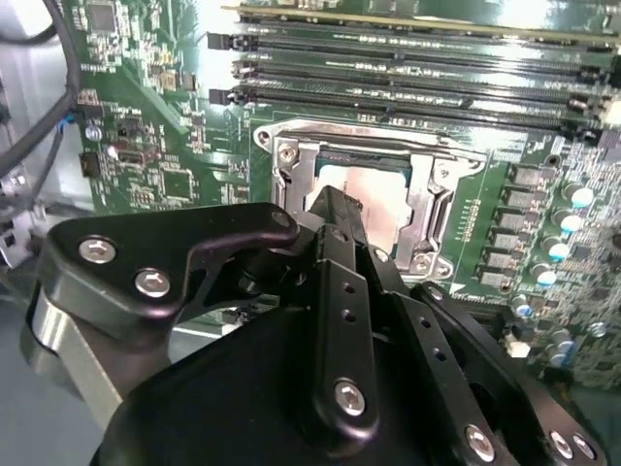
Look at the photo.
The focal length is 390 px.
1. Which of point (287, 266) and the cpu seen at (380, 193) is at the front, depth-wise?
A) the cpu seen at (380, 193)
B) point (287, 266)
B) point (287, 266)
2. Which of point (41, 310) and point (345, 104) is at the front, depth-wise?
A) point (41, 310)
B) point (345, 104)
A) point (41, 310)
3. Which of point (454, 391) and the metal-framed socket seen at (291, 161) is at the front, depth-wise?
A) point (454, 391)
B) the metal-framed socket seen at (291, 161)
A) point (454, 391)
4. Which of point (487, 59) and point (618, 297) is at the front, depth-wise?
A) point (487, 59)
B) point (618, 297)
A) point (487, 59)
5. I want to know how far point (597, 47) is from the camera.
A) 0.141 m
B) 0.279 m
A) 0.141 m
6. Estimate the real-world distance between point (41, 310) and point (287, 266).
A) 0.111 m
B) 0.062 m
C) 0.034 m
B) 0.062 m
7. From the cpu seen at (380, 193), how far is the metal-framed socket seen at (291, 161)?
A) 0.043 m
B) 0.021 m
A) 0.043 m
